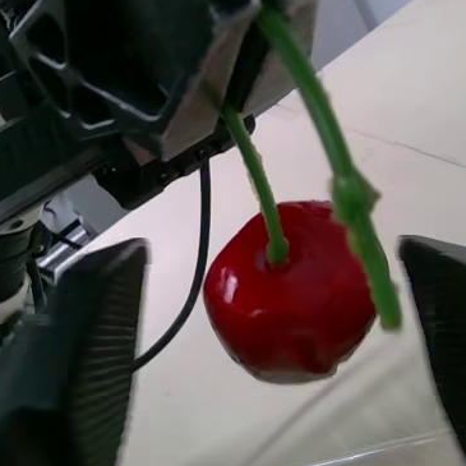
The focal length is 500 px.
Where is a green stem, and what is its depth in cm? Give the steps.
Location: (277, 244)
Edge pixels: (234, 110), (281, 264)
Apparent size = sqrt((281 - 234)^2 + (264 - 110)^2) = 161 px
Physical size: about 2.9 cm
Depth = focal length * physical size / apparent size = 500 * 2.9 / 161 = 9.0 cm
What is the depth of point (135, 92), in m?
0.070
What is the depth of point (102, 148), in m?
0.102
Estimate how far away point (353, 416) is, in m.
0.272
